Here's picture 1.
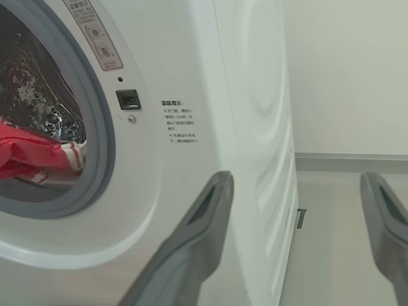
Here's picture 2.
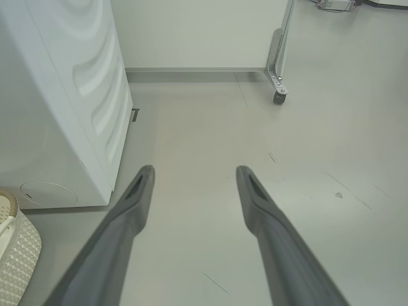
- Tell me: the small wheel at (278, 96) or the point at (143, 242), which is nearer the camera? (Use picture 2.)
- Of the small wheel at (278, 96) and the point at (143, 242), nearest the camera position is the point at (143, 242).
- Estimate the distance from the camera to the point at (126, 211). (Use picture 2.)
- In camera coordinates, the point at (126, 211) has a depth of 7.7cm.
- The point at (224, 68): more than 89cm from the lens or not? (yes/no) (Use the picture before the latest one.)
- No.
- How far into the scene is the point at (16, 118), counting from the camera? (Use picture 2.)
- The point at (16, 118) sits 27.8cm from the camera.
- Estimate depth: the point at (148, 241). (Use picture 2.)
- From where the picture was taken, the point at (148, 241) is about 45.0cm away.
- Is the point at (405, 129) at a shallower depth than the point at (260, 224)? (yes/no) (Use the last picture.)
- No.
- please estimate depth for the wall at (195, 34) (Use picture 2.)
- The picture puts the wall at (195, 34) at a depth of 81.9cm.
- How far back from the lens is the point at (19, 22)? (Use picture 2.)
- The depth of the point at (19, 22) is 21.6cm.
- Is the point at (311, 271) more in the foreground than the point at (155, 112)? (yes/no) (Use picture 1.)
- No.
